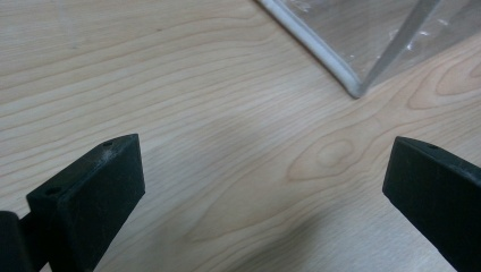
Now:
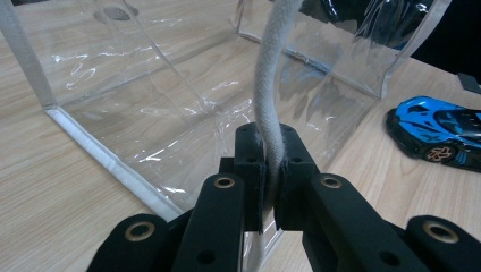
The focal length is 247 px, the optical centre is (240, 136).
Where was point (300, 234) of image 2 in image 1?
out of view
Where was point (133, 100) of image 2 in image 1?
out of view
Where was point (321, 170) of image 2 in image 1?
out of view
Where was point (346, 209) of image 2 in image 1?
on the gripper
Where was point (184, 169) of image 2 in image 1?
out of view
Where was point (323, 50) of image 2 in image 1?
out of view
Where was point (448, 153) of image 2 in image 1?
out of view
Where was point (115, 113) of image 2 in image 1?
out of view
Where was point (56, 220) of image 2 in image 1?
out of view
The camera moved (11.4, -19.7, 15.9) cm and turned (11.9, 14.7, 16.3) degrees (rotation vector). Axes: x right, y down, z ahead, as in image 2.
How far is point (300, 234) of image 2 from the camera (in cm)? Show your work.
In image 1: out of view, so can't triangulate
Depth by eye ≈ 15.4 cm
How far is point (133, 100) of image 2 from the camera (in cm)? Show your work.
In image 1: out of view, so can't triangulate
Depth by eye ≈ 22.2 cm
